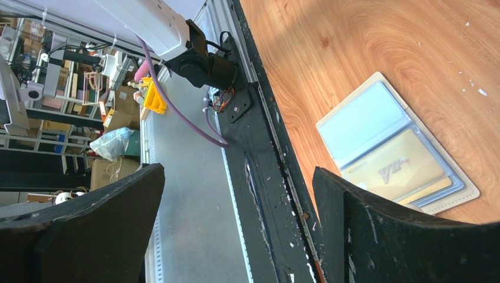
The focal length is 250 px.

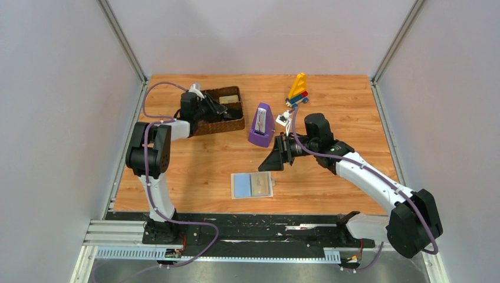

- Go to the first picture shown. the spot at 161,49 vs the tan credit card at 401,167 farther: the spot at 161,49
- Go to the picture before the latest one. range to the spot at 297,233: 35.5 centimeters
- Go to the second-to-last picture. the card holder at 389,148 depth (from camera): 27.0 centimeters
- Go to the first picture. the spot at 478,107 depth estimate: 22.6 centimeters
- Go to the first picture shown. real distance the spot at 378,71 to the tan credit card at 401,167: 11.5 centimeters
